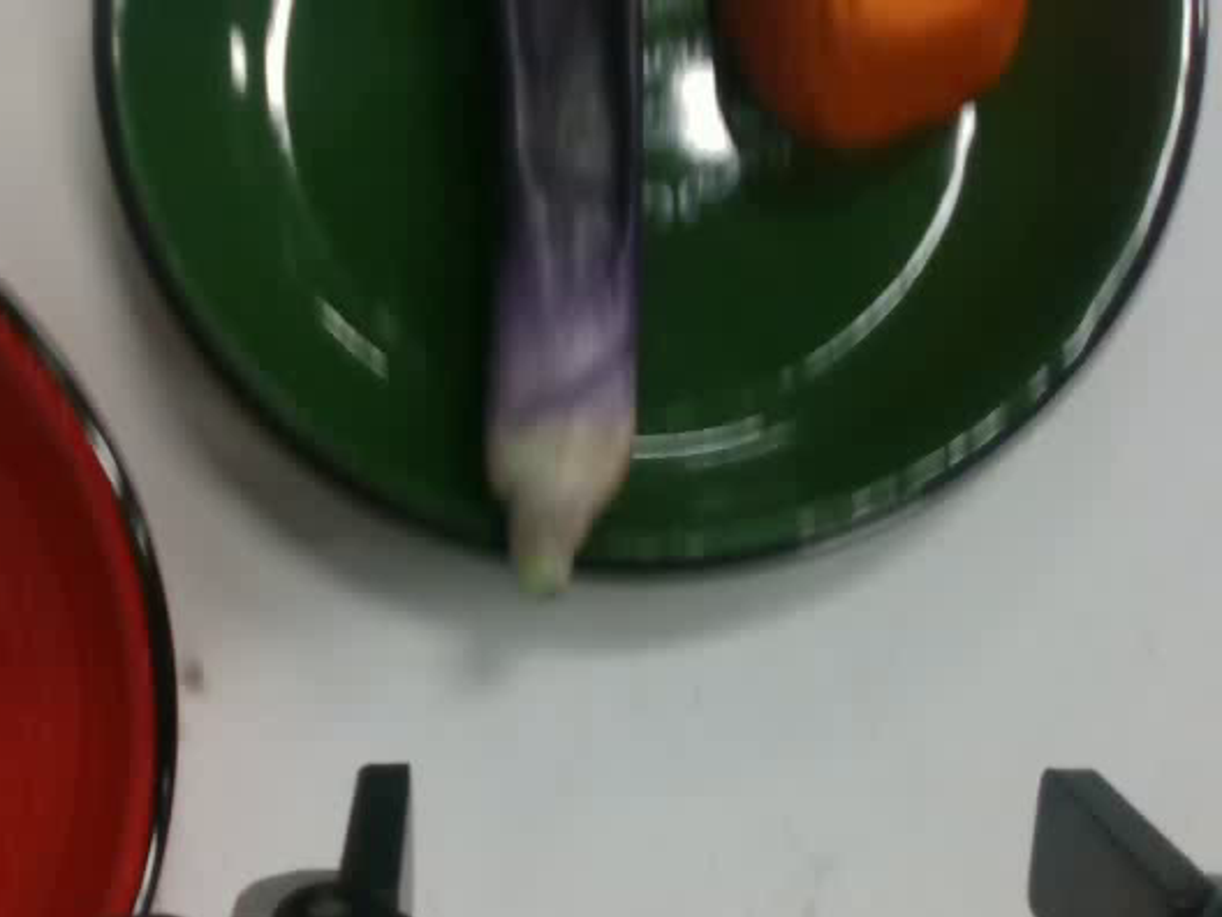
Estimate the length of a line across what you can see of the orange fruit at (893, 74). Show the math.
Real span: about 4.9 cm
Endpoints: (751, 74), (998, 74)
Span in the image = 998 - 751 = 247 px
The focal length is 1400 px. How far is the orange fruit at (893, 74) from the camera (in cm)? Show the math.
Depth = focal length * real span / span in the image = 1400 * 4.9 / 247 = 27.8 cm
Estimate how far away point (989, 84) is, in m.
0.289
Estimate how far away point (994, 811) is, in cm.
30.7
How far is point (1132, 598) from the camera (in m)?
0.309
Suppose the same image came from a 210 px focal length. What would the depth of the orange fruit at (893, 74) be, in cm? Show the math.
Depth = focal length * real span / span in the image = 210 * 4.9 / 247 = 4.2 cm
